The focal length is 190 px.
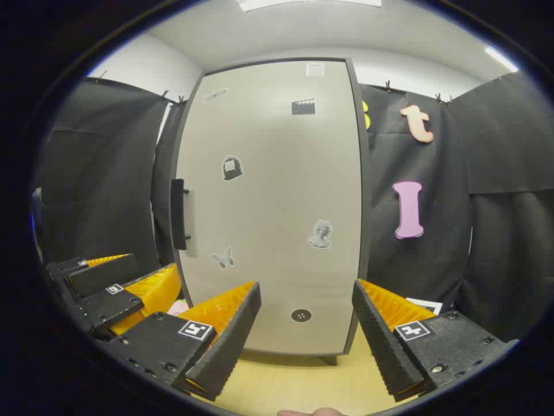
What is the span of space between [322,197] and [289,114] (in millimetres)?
187

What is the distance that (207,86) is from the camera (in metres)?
0.350

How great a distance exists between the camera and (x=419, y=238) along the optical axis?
2.154 ft

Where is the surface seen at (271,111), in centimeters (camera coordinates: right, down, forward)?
(-1.7, -20.8, 31.1)

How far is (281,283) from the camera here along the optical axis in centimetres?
31.3

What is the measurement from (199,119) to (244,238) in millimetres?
311

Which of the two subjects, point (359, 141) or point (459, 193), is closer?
point (359, 141)

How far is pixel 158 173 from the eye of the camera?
44.08 inches

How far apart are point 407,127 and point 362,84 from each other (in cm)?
35.8

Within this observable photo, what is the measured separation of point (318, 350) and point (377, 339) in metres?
0.378

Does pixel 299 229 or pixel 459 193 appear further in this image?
pixel 459 193

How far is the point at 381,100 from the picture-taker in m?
0.667

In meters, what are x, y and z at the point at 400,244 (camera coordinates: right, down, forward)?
(0.559, 0.188, 0.691)

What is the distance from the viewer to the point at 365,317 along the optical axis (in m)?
0.096

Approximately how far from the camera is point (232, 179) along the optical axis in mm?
329

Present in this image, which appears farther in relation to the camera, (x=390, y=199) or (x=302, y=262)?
(x=390, y=199)

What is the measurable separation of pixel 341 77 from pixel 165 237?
1330 millimetres

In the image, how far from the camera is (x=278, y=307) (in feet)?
1.041

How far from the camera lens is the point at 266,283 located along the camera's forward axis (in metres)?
0.319

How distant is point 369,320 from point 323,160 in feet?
0.874

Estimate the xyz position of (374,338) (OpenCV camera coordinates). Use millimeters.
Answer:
(54, 88, 71)
